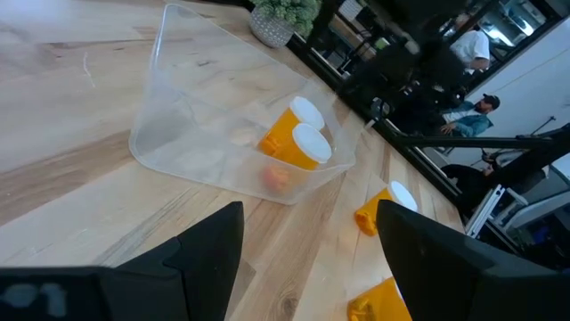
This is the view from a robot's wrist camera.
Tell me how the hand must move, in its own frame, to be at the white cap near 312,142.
Right: 13mm, down: 21mm, forward: 172mm
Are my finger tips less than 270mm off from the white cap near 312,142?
Yes
